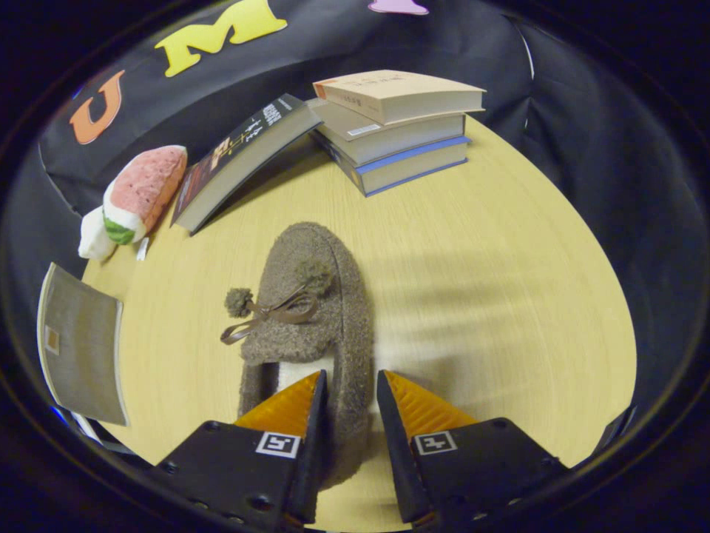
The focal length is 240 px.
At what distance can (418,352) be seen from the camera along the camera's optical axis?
16.3 cm

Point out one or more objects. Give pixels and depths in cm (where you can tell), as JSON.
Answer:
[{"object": "grey box", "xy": [81, 344]}, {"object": "fuzzy brown shoe", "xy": [310, 326], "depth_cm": 15.1}, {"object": "worktop", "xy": [484, 296], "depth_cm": 17.6}]

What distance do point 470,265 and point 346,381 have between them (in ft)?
0.492

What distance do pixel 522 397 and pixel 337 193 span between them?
0.312 m

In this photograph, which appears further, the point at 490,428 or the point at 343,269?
the point at 343,269

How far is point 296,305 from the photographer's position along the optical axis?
0.159 metres

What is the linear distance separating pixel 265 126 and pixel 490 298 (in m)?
0.333

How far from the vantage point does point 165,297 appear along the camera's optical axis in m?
0.242

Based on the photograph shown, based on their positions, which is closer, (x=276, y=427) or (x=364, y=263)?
(x=276, y=427)

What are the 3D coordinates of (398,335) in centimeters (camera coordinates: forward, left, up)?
(17.3, -3.3, -6.0)

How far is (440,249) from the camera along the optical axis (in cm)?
20.9

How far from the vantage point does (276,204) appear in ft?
0.963

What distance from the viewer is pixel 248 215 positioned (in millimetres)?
293

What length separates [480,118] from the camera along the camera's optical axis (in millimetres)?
514

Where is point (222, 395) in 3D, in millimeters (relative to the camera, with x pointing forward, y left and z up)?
(162, 123, -135)

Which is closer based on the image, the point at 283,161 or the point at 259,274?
the point at 259,274

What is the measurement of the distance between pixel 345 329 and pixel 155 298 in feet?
0.957

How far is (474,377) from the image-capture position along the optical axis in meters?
0.142
